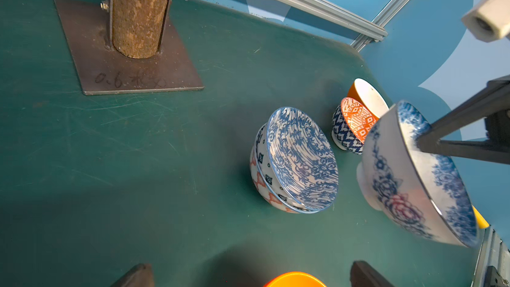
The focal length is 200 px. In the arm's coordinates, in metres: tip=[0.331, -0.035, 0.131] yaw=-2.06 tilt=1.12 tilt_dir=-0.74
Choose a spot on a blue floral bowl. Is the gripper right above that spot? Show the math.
Blue floral bowl: pixel (411, 183)
Where the gripper would land: (190, 278)
Gap right in the image ≈ 0.114 m
Gap up in the image ≈ 0.050 m
Image right, in the arm's axes = (cos(yaw), sin(yaw)) = (cos(-2.06), sin(-2.06)) = (-0.470, -0.883)
Image up, in the arm's axes = (-sin(yaw), cos(yaw)) = (0.883, -0.470)
Move = gap right × image right + gap up × image up = 0.114 × (-0.470, -0.883) + 0.050 × (0.883, -0.470) = (-0.009, -0.124) m
New position = tip + move = (0.331, -0.035) + (-0.009, -0.124) = (0.322, -0.159) m
Distance to move = √((-0.009)² + (-0.124)²) = 0.124 m
Lined up (within 0.02 m)? 0.124 ≥ 0.02, so no
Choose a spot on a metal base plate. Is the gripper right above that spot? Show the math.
Metal base plate: pixel (111, 73)
Where the gripper would land: (190, 278)
Gap right in the image ≈ -0.124 m
Gap up in the image ≈ 0.183 m
Image right, in the arm's axes = (cos(yaw), sin(yaw)) = (cos(-2.06), sin(-2.06)) = (-0.470, -0.883)
Image up, in the arm's axes = (-sin(yaw), cos(yaw)) = (0.883, -0.470)
Move = gap right × image right + gap up × image up = -0.124 × (-0.470, -0.883) + 0.183 × (0.883, -0.470) = (0.220, 0.023) m
New position = tip + move = (0.331, -0.035) + (0.220, 0.023) = (0.551, -0.012) m
Distance to move = √(0.220² + 0.023²) = 0.221 m
Lined up (within 0.02 m)? 0.221 ≥ 0.02, so no
